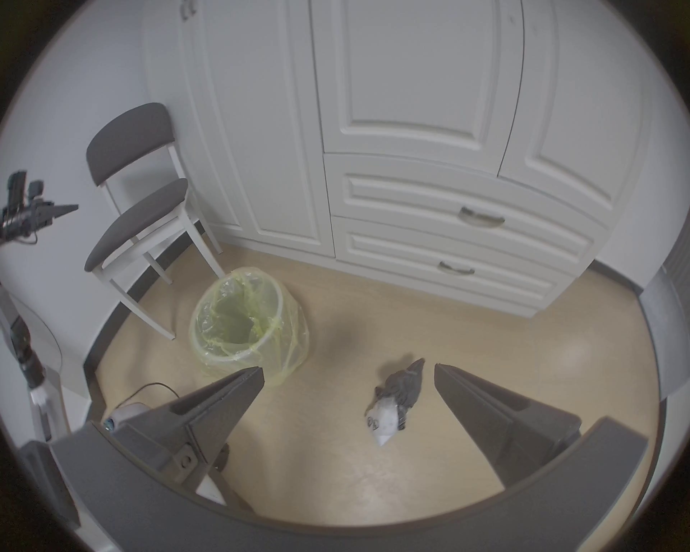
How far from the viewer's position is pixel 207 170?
1.821 feet

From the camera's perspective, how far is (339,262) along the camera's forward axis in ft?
2.324

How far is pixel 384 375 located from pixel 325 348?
19.1 centimetres

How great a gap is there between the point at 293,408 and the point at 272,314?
267 mm

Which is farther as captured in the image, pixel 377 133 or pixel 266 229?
pixel 266 229

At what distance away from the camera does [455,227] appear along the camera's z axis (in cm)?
41.6

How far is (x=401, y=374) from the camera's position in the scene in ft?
1.244

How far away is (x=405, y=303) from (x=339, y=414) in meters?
0.412

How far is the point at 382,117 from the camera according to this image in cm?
30.3

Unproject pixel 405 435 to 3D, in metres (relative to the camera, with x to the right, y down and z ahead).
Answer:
(0.153, 0.400, 0.368)

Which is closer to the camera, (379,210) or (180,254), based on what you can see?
(379,210)

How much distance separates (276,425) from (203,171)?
0.913 m

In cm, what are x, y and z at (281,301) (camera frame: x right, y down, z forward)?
(-13.5, 5.2, 37.8)

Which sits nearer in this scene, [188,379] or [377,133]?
[377,133]

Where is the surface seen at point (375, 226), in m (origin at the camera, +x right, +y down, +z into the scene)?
(0.086, -0.142, 0.514)

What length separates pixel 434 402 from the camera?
414 mm

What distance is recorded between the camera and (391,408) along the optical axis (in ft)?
1.201

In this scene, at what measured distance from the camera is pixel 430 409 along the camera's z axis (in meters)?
0.403

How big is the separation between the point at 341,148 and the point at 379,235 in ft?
0.843

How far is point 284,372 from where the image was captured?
1.225ft

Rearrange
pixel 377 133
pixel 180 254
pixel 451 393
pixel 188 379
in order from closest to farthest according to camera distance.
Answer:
1. pixel 451 393
2. pixel 377 133
3. pixel 188 379
4. pixel 180 254

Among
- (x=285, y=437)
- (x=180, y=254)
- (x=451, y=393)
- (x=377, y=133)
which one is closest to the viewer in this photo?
(x=451, y=393)

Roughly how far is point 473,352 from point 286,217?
76.2 centimetres
